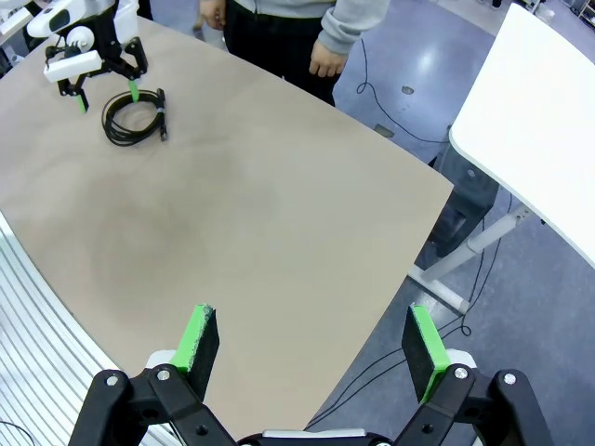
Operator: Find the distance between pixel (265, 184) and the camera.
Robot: 56cm
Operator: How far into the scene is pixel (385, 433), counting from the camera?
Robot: 121cm
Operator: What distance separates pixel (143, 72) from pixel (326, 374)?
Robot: 52cm
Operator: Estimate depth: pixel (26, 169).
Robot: 54cm
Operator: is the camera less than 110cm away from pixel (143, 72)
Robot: Yep
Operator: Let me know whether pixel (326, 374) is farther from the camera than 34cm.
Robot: Yep
